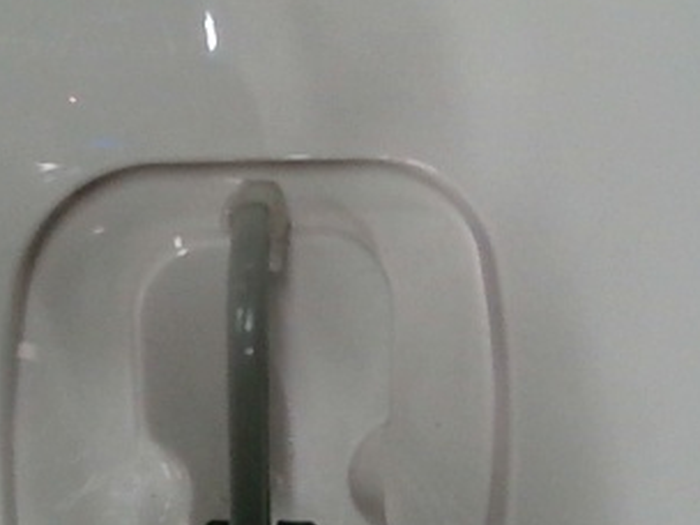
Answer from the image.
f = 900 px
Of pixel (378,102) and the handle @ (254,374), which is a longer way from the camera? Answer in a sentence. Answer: My answer is pixel (378,102).
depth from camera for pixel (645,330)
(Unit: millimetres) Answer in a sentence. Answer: It's roughly 337 mm from the lens.
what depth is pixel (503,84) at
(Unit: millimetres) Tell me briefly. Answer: Estimated at 311 mm.
